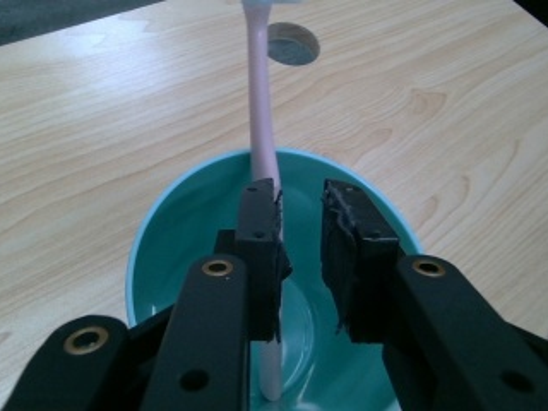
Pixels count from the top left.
measured depth of point (452, 69) = 330 mm
point (26, 23) camera range = 1115 mm
point (365, 259) depth estimate = 77 mm
farther from viewpoint point (334, 67) vs point (5, 279) = point (334, 67)
measured depth of point (495, 101) = 320 mm
camera-to-point (310, 141) distance = 262 mm
